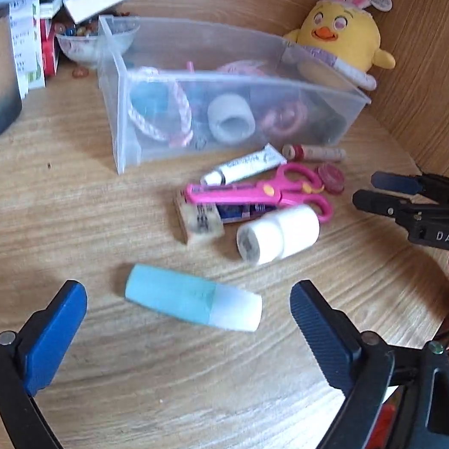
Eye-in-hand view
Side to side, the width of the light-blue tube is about 24 millimeters.
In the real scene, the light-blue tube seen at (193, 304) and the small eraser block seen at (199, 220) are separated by 53 millimeters, point to point.
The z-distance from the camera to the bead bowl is 226 millimeters.
